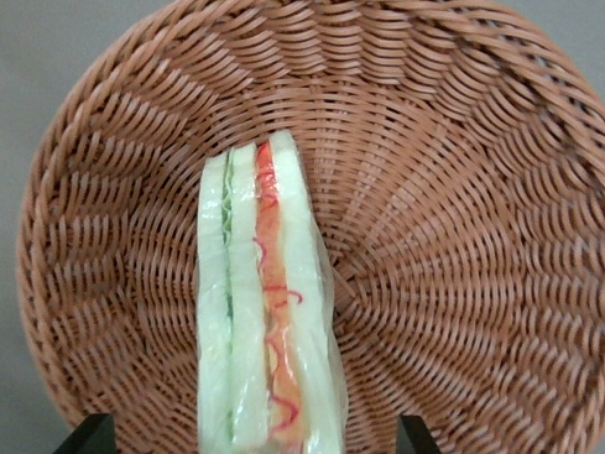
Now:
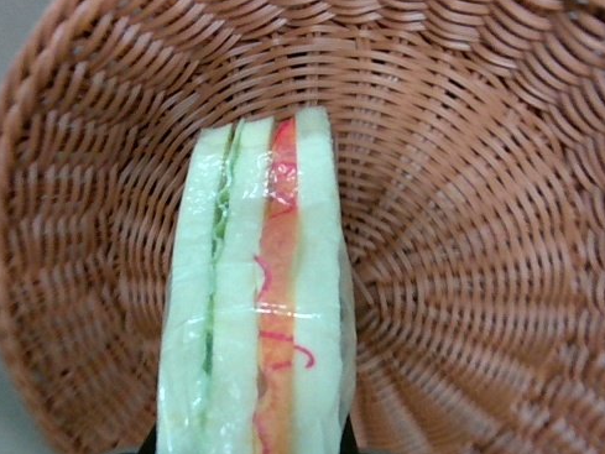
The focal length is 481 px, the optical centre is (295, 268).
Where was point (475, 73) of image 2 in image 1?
[406, 100]
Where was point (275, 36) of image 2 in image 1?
[245, 92]
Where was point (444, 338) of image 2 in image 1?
[418, 316]
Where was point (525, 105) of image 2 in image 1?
[449, 120]
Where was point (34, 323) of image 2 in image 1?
[71, 353]
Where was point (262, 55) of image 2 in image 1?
[237, 107]
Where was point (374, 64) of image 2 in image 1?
[326, 104]
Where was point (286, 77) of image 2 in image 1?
[258, 122]
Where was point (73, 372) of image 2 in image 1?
[107, 393]
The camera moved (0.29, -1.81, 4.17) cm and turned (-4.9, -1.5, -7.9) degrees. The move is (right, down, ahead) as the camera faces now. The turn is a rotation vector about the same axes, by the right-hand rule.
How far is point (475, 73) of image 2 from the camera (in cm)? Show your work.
Same point in image 1: (406, 100)
Lens distortion: small
Without the rotation = (406, 100) rotated by (4.9, 1.5, 7.9) degrees = (449, 70)
Parallax in x = 449 - 475 = -26 px
Pixels from centre = 449 - 295 = 154 px
Depth = (focal length · move right - pixels from centre · move ahead) / parallax = (481 · 0.29 - 154 · 4.17) / (-26) = (139.49 - 642.18) / (-26) = -502.69 / (-26) = 19.3 cm
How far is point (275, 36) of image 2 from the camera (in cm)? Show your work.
Same point in image 1: (245, 92)
Lens distortion: small
Without the rotation = (245, 92) rotated by (4.9, 1.5, 7.9) degrees = (284, 40)
Parallax in x = 284 - 275 = 9 px, too small to triangulate
Depth by eye ≈ 19.2 cm
